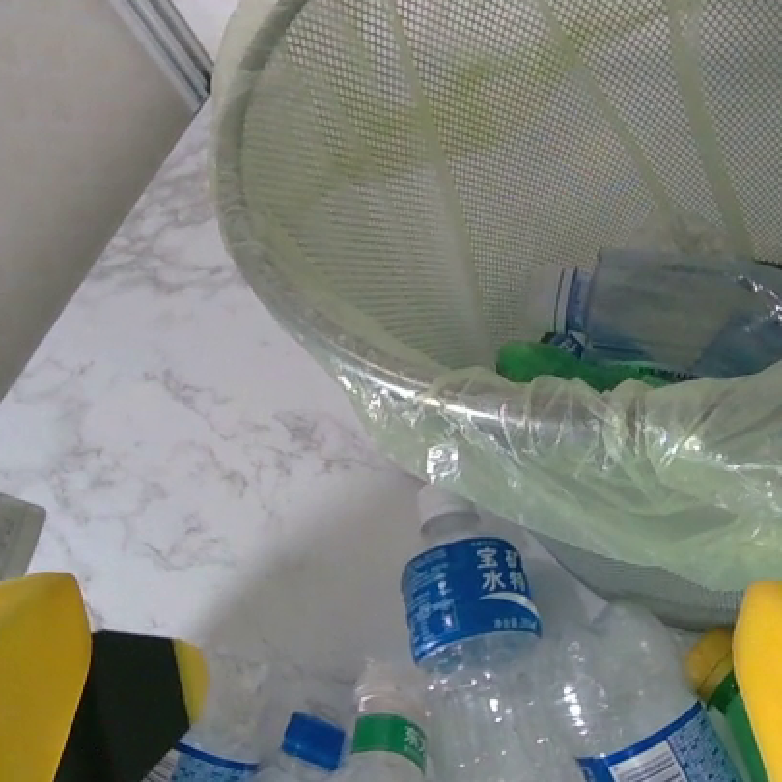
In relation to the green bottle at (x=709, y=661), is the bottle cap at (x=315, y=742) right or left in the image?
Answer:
left
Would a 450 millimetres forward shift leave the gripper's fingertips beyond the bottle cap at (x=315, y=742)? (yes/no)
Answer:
yes
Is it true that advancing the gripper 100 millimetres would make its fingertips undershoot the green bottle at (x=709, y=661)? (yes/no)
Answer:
yes
